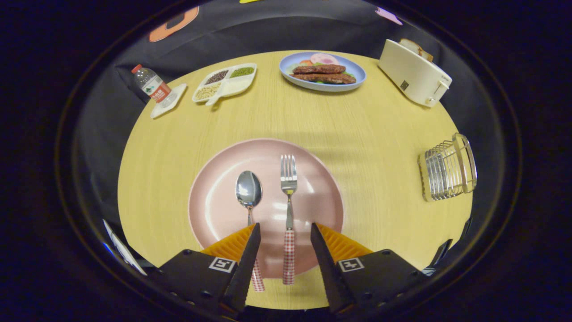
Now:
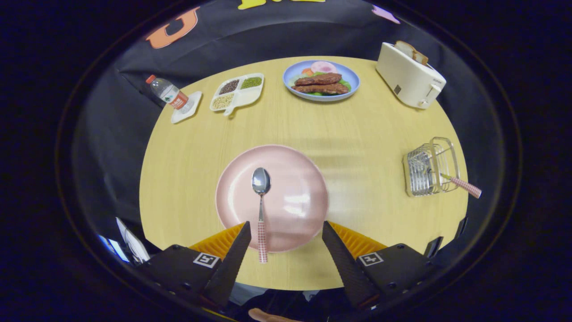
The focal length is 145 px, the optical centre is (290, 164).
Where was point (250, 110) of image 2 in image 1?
[237, 100]
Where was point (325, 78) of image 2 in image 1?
[328, 67]
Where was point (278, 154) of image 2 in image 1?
[271, 150]
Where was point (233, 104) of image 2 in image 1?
[218, 94]
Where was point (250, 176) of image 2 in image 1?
[234, 179]
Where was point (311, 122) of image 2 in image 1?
[312, 113]
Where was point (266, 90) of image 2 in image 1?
[258, 79]
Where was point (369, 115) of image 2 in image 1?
[377, 109]
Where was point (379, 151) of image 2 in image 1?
[391, 149]
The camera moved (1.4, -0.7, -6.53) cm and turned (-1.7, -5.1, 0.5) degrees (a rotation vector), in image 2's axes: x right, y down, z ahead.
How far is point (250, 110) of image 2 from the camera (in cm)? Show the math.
Match in image 1: (237, 100)
Lens distortion: too large to triangulate
Depth ≈ 33.3 cm
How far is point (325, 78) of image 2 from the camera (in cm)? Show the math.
Match in image 1: (328, 67)
Lens distortion: too large to triangulate
Depth ≈ 28.4 cm
